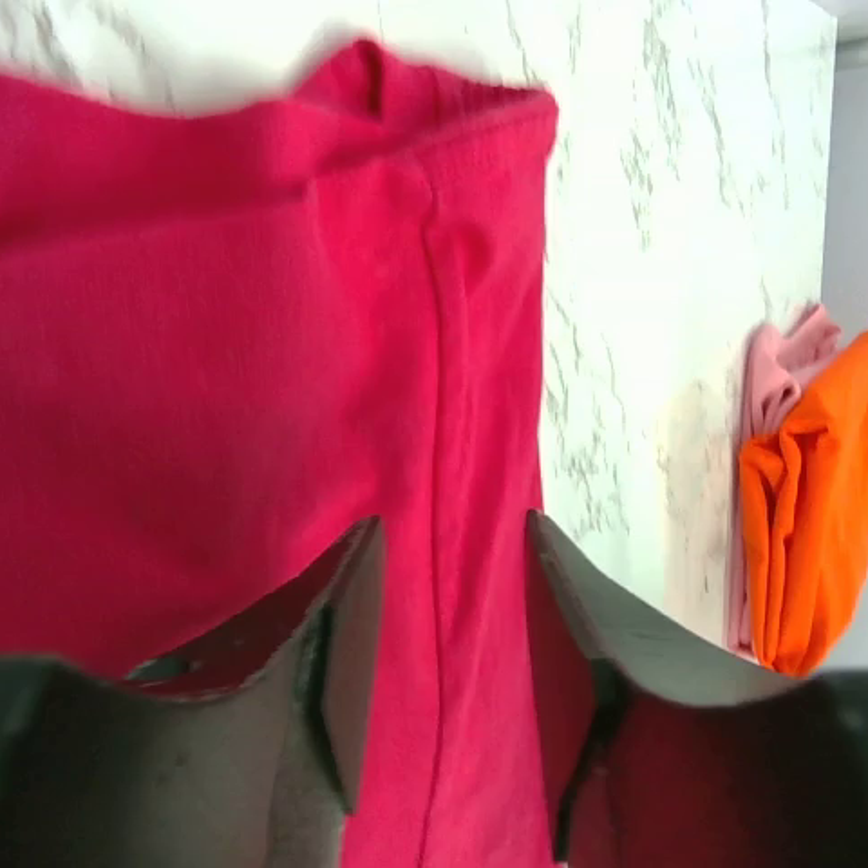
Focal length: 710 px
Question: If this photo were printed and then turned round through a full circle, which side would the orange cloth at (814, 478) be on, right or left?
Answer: Right.

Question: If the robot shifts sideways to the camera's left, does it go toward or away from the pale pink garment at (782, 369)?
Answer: Away from.

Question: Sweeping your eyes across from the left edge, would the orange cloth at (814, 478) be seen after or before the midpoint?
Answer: After.

